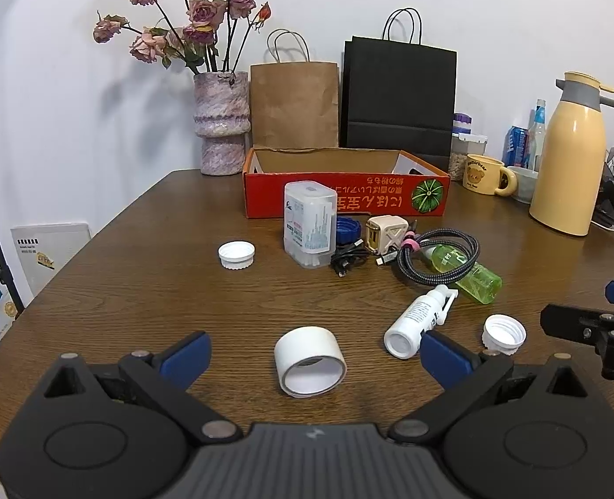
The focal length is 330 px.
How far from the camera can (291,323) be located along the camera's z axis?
27.8 centimetres

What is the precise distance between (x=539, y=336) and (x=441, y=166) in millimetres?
558

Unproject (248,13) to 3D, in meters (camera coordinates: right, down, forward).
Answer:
(-0.119, -0.466, 0.519)

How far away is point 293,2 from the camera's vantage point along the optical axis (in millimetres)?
638

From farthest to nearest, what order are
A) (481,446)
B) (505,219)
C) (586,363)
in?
(505,219) → (586,363) → (481,446)

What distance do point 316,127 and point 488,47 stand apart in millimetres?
555

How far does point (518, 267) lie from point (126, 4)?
41.38 inches

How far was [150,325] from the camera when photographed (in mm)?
266

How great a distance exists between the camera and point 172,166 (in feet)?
2.689

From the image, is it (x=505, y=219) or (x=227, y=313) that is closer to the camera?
(x=227, y=313)

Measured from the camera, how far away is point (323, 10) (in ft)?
2.133

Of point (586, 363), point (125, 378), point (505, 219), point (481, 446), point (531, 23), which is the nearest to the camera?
point (481, 446)

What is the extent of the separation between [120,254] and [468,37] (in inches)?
36.84

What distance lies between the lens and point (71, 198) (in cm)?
83.7

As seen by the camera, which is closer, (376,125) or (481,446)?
(481,446)

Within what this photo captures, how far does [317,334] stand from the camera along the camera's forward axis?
0.204m

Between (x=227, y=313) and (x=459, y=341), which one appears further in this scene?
(x=227, y=313)

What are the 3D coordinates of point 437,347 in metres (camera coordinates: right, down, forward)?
(0.052, 0.039, 0.120)

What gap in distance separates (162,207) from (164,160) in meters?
0.343

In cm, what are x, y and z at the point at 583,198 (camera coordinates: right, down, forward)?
(51.1, -9.6, 44.2)

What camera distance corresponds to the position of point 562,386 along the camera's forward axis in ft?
0.223

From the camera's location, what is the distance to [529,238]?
17.88 inches

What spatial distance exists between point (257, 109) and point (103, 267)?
0.527 m
